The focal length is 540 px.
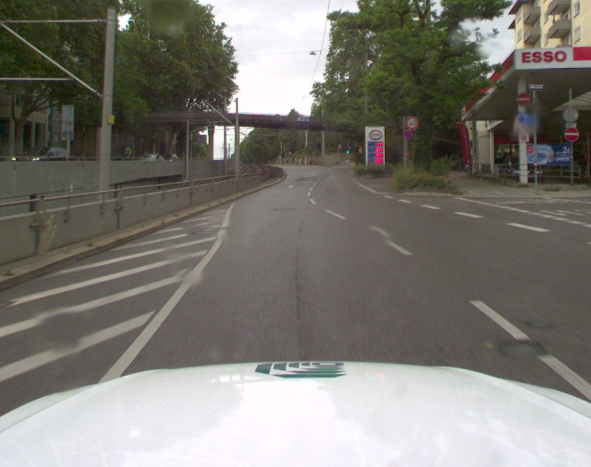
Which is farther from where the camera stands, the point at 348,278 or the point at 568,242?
the point at 568,242

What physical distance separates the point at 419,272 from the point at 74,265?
534cm

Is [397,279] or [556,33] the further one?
[556,33]

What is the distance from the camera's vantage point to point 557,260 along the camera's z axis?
783 cm

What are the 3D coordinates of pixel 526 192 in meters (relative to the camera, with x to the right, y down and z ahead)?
(9.37, -1.70, 22.08)

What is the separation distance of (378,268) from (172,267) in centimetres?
313

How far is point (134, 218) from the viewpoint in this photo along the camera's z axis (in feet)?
43.3

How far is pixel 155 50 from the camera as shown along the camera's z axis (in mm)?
65772

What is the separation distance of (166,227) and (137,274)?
20.7 feet

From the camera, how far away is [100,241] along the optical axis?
34.7ft

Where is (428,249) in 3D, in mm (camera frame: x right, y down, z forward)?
(2187, 233, 9130)

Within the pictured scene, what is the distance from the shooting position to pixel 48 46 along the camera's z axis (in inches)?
1303

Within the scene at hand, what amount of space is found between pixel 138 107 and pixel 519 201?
44.6 m

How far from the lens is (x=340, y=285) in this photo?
6837 millimetres

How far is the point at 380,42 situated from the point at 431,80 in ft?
11.7

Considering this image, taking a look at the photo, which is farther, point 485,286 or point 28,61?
point 28,61

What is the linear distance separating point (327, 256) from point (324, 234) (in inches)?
109

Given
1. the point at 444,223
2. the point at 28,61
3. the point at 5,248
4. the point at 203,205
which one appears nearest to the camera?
the point at 5,248

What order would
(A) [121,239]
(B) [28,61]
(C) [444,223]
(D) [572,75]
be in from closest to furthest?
1. (A) [121,239]
2. (C) [444,223]
3. (D) [572,75]
4. (B) [28,61]

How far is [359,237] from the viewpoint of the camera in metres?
10.9

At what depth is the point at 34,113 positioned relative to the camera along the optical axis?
53.9m

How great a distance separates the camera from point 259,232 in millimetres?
12274

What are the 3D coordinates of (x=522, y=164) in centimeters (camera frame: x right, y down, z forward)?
(1078, -329, 2564)
